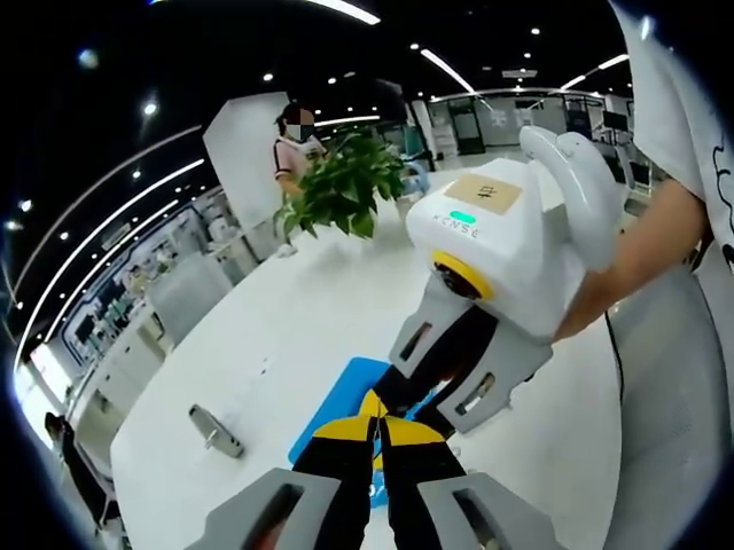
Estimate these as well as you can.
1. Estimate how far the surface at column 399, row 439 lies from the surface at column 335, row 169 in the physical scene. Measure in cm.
61.7 centimeters
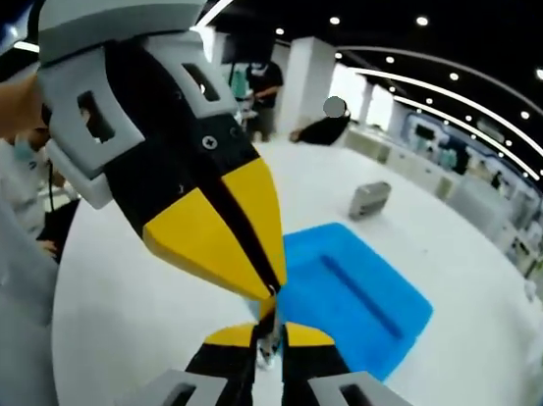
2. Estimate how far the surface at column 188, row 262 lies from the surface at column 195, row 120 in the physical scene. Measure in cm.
4.9 centimeters
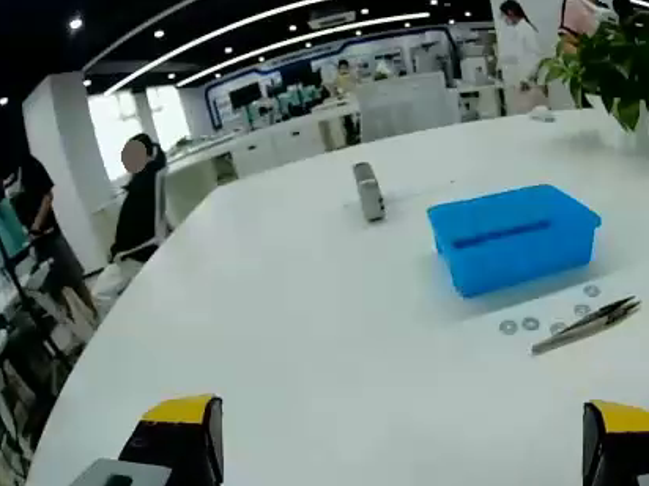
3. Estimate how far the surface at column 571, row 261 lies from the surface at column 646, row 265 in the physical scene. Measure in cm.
9.8 centimeters
